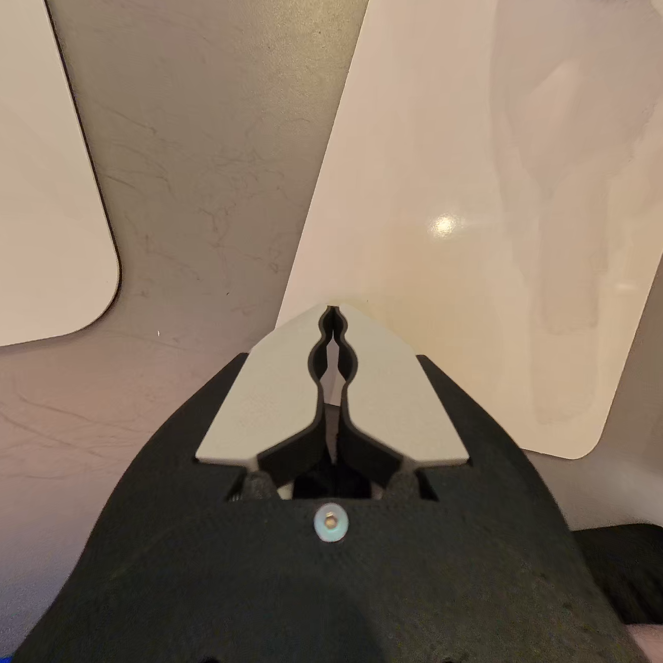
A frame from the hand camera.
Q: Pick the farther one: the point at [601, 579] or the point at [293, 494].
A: point at [601, 579]
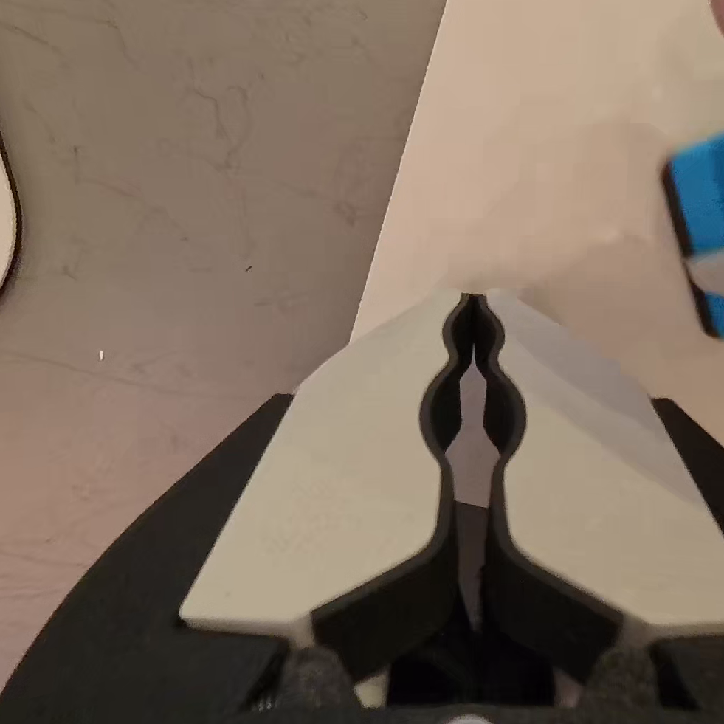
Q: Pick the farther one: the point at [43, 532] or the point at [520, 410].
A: point at [43, 532]
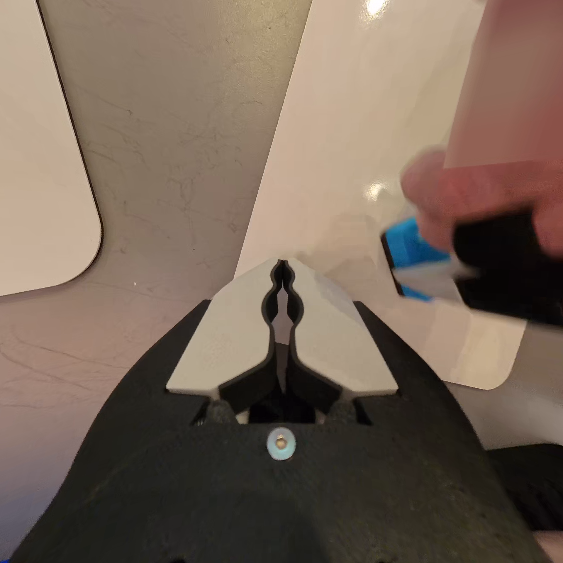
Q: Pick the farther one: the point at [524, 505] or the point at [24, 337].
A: point at [524, 505]
